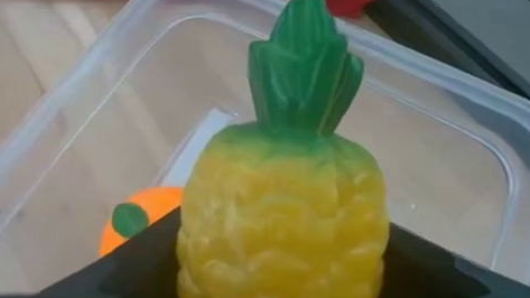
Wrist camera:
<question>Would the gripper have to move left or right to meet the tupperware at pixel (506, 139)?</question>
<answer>right</answer>
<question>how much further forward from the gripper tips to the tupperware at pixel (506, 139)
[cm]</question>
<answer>3.0</answer>
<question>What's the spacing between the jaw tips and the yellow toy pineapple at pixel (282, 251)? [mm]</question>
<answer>41</answer>
